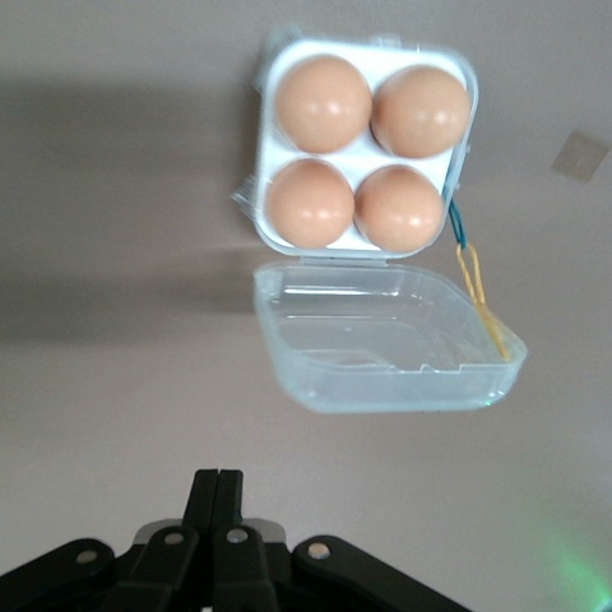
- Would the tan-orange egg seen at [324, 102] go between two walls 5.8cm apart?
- Yep
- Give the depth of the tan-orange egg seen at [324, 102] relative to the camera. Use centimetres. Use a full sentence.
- The tan-orange egg seen at [324, 102] appears at a camera distance of 20.9cm.
